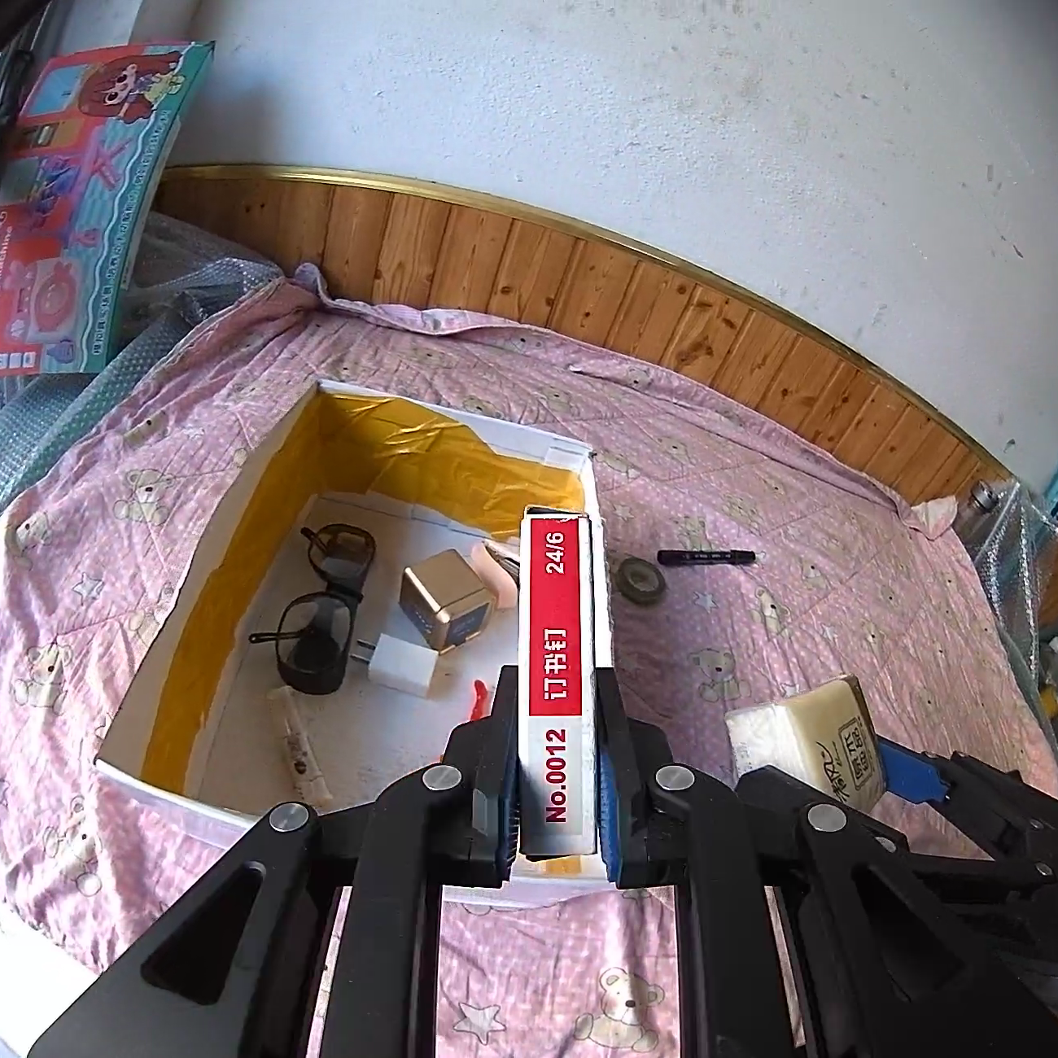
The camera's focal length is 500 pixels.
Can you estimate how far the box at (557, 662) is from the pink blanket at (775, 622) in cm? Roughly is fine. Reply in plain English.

The pink blanket at (775, 622) and the box at (557, 662) sit about 46 cm from each other.

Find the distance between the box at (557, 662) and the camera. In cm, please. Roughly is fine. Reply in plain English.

The z-distance from the camera to the box at (557, 662) is 9 cm.

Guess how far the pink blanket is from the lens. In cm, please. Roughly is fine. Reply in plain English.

In camera coordinates, the pink blanket has a depth of 49 cm.

